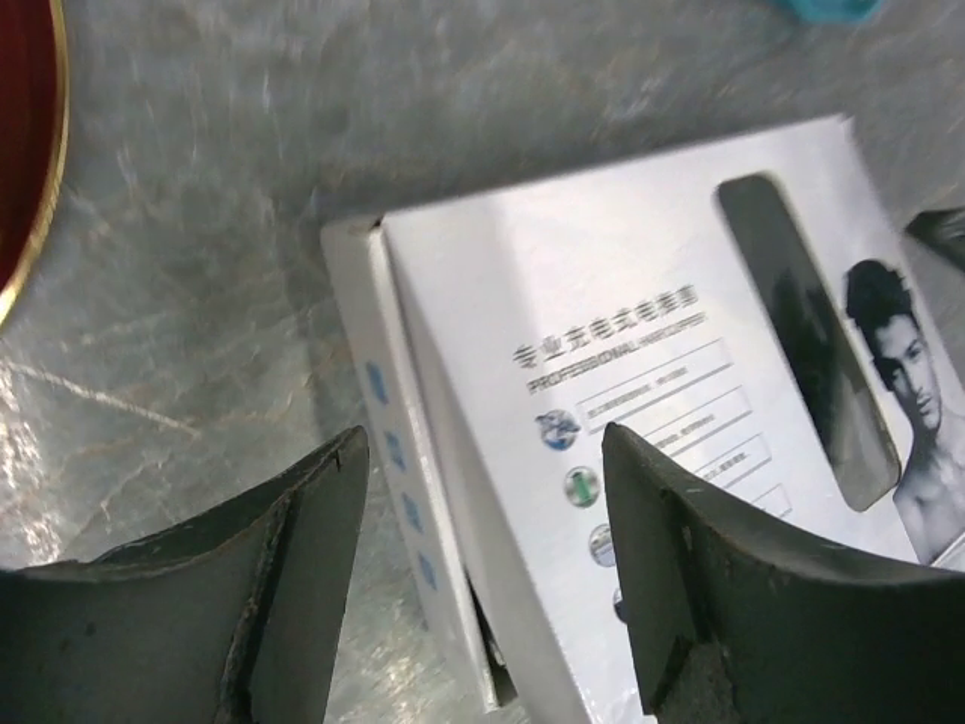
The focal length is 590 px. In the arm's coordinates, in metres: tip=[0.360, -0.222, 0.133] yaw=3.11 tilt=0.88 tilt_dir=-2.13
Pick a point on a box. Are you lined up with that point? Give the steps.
Box: at (520, 317)
Spot straight below the gripper: (388, 394)
Error right in the picture ≈ 0.039 m
Error up in the picture ≈ 0.026 m
Picture right, in the arm's axes = (cos(yaw), sin(yaw)) = (cos(3.11), sin(3.11)) = (-1.000, 0.032)
Picture up, in the arm's axes = (-sin(yaw), cos(yaw)) = (-0.032, -1.000)
Move = error right × picture right + error up × picture up = 0.039 × (-1.000, 0.032) + 0.026 × (-0.032, -1.000) = (-0.040, -0.025) m
Target = tip + move = (0.360, -0.222) + (-0.040, -0.025) = (0.320, -0.247) m
Distance to move = √((-0.040)² + (-0.025)²) = 0.047 m
Lined up (within 0.02 m)? 0.047 ≥ 0.02, so no
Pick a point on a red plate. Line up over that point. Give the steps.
Red plate: at (38, 98)
Spot straight below the gripper: (388, 394)
Error right in the picture ≈ -0.093 m
Error up in the picture ≈ 0.091 m
Picture right, in the arm's axes = (cos(yaw), sin(yaw)) = (cos(3.11), sin(3.11)) = (-1.000, 0.032)
Picture up, in the arm's axes = (-sin(yaw), cos(yaw)) = (-0.032, -1.000)
Move = error right × picture right + error up × picture up = -0.093 × (-1.000, 0.032) + 0.091 × (-0.032, -1.000) = (0.090, -0.094) m
Target = tip + move = (0.360, -0.222) + (0.090, -0.094) = (0.450, -0.316) m
Distance to move = √(0.090² + (-0.094)²) = 0.130 m
Lined up before the move (within 0.02 m)? 0.130 ≥ 0.02, so no
